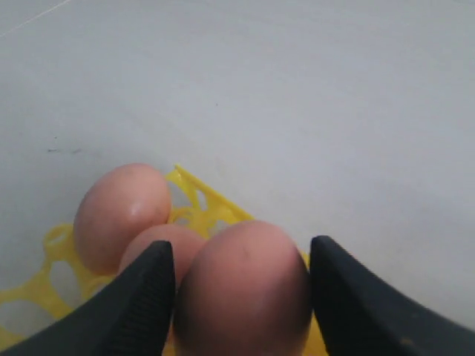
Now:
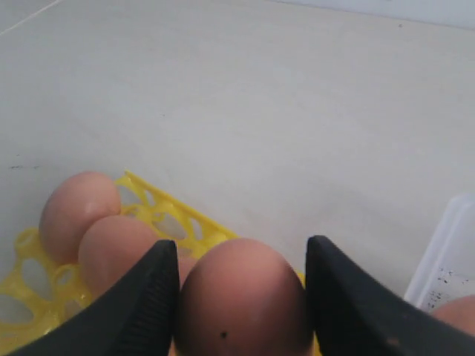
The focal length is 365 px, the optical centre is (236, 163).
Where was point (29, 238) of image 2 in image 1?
[62, 236]
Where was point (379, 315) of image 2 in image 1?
on the gripper
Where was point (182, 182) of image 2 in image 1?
[238, 184]
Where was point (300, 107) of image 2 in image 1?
[383, 105]
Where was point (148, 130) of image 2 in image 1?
[199, 121]
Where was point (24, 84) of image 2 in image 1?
[68, 63]
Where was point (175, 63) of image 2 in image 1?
[231, 49]
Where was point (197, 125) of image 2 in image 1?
[255, 119]
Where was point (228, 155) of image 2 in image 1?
[294, 156]
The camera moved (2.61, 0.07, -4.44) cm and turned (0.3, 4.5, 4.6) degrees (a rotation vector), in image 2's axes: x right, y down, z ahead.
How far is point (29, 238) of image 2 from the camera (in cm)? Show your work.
In image 1: (62, 236)
Lens distortion: small
Without the rotation = (62, 236) rotated by (-0.3, -4.5, -4.6) degrees = (32, 257)
Shift in y = 257 - 238 = 19 px
Pixels from centre = 257 - 163 = 94 px
Depth = (focal length · move down - pixels from centre · move ahead) / shift = (365 · 0.07 - 94 · (-4.44)) / 19 = (25.55 - (-417.36)) / 19 = 442.91 / 19 = 23.3 cm
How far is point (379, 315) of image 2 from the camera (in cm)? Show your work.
In image 1: it moves with the camera, so can't triangulate
Depth by eye ≈ 7.3 cm
